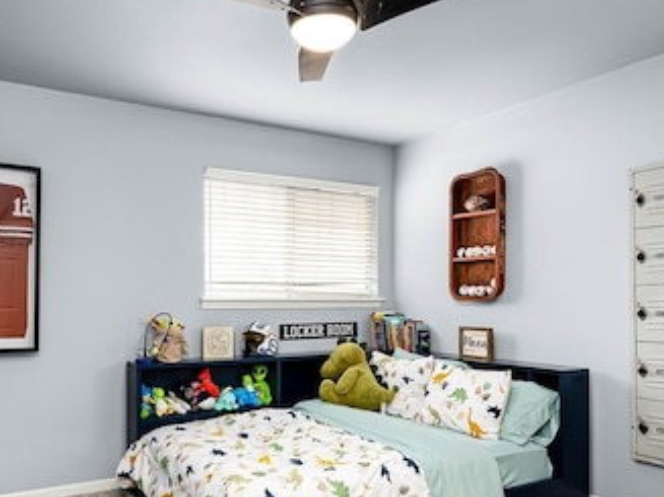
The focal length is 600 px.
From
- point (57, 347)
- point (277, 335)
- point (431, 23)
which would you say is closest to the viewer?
point (431, 23)

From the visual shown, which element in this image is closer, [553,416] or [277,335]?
[553,416]

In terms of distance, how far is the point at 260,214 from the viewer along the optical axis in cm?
461

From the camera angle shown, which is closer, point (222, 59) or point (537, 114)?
point (222, 59)

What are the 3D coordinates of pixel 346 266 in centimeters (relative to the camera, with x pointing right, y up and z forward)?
(10, -17, 506)

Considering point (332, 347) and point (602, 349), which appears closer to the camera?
point (602, 349)

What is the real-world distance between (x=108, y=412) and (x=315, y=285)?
1.89m

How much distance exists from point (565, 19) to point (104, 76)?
98.1 inches

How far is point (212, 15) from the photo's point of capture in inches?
113

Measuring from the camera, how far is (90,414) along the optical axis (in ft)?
12.1

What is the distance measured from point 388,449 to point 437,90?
2.26 m

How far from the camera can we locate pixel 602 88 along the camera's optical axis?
385 centimetres

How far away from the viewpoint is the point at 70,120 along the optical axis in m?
3.84

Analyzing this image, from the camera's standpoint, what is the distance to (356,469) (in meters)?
2.72

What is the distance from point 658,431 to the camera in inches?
133

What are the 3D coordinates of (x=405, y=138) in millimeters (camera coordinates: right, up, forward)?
(583, 886, 5178)

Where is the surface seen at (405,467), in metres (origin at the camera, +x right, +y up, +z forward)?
(0.35, -1.06, 2.86)

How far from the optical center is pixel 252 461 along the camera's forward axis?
9.12ft

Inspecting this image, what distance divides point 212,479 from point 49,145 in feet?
7.86

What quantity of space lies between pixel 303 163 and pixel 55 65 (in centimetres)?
200

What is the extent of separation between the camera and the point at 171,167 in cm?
419

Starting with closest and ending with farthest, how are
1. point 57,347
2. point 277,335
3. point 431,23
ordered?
point 431,23 → point 57,347 → point 277,335

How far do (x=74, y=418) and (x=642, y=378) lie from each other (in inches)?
134
